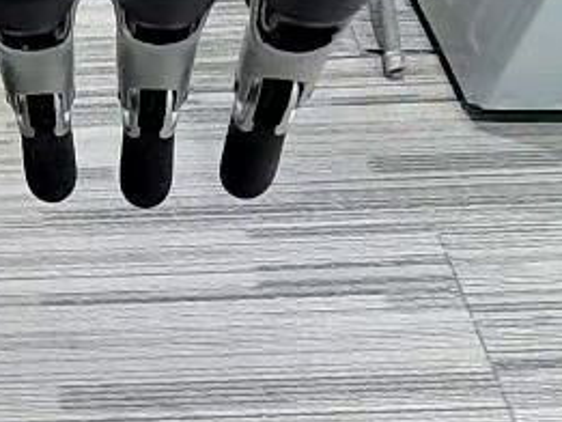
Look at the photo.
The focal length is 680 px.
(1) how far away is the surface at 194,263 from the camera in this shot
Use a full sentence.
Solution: The distance between the lens and the surface at 194,263 is 76.8 cm.
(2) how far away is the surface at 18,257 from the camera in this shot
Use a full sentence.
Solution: The distance between the lens and the surface at 18,257 is 72.4 cm.
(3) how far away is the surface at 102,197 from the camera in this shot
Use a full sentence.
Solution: The distance between the lens and the surface at 102,197 is 80.9 cm.
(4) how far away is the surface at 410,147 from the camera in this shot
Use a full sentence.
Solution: The distance between the lens and the surface at 410,147 is 96.4 cm.
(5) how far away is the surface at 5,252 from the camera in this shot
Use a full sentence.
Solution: The distance between the lens and the surface at 5,252 is 72.3 cm.
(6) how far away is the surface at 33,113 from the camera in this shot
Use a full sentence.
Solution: The distance between the lens and the surface at 33,113 is 16.1 cm.
